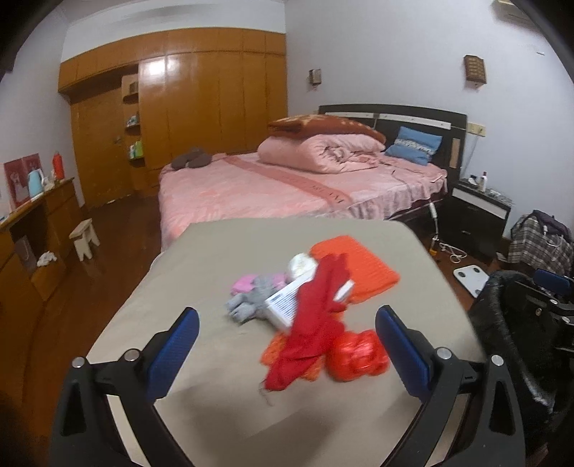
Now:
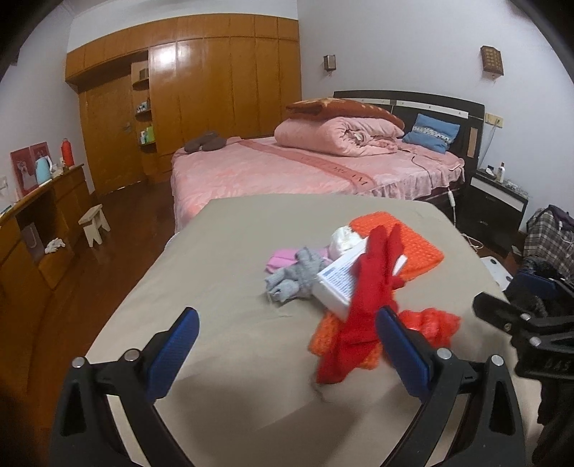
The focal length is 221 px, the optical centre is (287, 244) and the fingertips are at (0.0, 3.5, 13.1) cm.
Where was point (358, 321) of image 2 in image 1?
[298, 340]
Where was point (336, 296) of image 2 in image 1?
[279, 319]
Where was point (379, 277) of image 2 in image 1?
[318, 303]
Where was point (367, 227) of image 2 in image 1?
[323, 253]
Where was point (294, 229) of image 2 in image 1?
[261, 254]
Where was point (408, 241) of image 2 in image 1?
[364, 264]
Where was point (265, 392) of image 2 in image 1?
[228, 396]
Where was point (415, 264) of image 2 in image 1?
[366, 287]
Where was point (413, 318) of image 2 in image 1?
[351, 338]
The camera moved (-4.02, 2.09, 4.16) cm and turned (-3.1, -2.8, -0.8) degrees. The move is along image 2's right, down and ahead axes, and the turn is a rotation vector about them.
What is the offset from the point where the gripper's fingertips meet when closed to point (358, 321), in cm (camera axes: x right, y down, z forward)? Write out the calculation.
Same point in image 1: (298, 340)
Lens distortion: too large to triangulate
Depth by eye ≈ 16.8 cm
Right of the camera ≈ 5.9 cm
Down from the camera ≈ 6.3 cm
Offset = (right, down, depth) - fingertips = (5.9, 6.3, 16.8) - (0.0, 3.5, 13.1) = (5.9, 2.8, 3.7) cm
If I closed now, would that point be between the fingertips? no
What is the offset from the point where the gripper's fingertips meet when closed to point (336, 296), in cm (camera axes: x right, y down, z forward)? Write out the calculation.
Same point in image 1: (279, 319)
Lens distortion: small
With the camera's turn undone = (279, 319) rotated by (3.1, 2.8, 0.8) degrees = (289, 306)
Parallax in x = 289 - 336 = -47 px
Pixels from centre = 289 - 287 = 2 px
Depth = (focal length × move right - pixels from centre × move ahead) / parallax = (221 × (-4.02) - 2 × 4.16) / (-47) = (-888.42 - 8.32) / (-47) = -896.74 / (-47) = 19.1 cm
Right of the camera ≈ 4.4 cm
Down from the camera ≈ 4.6 cm
Offset = (right, down, depth) - fingertips = (4.4, 4.6, 19.1) - (0.0, 3.5, 13.1) = (4.4, 1.1, 6.0) cm
If I closed now, would that point be between the fingertips? no
